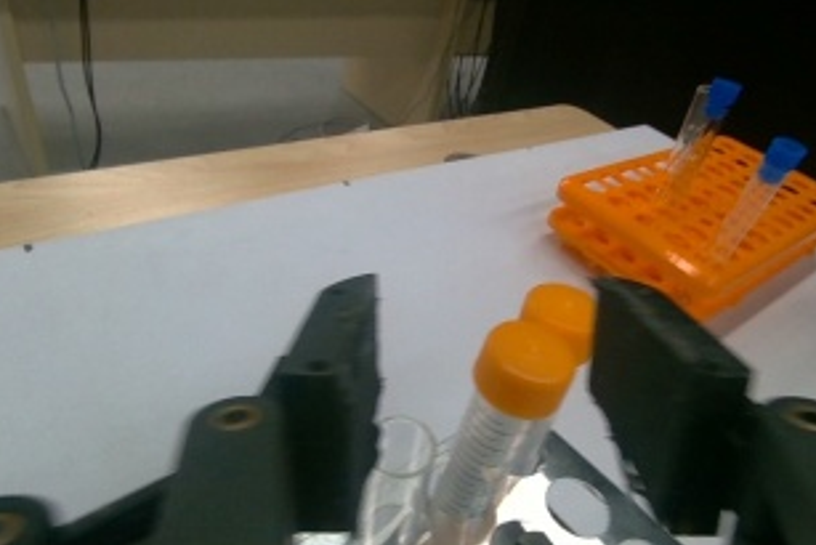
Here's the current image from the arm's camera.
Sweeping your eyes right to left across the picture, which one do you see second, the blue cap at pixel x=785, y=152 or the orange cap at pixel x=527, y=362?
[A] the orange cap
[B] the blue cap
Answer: A
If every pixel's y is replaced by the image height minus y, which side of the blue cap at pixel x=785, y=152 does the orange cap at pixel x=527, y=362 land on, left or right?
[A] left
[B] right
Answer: A
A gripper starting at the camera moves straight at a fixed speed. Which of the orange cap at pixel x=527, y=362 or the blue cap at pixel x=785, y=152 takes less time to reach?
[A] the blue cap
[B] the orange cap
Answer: B
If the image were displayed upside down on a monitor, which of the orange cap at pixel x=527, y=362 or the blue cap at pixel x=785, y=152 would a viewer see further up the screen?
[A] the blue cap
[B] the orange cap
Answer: B
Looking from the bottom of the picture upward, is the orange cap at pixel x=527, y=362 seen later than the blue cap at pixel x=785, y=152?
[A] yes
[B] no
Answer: B
